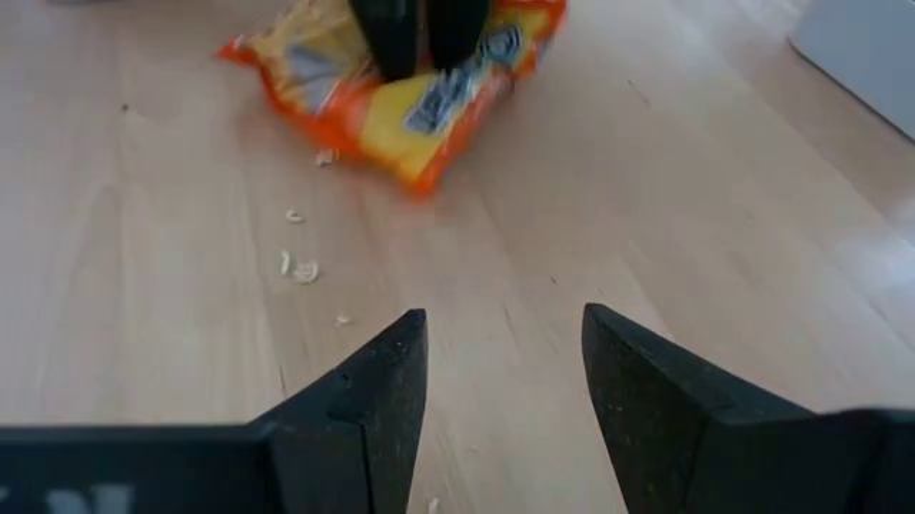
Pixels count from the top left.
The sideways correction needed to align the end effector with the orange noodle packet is 3.3 centimeters to the left.
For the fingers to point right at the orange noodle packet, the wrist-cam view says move up.
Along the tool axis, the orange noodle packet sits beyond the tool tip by 10.2 centimeters.
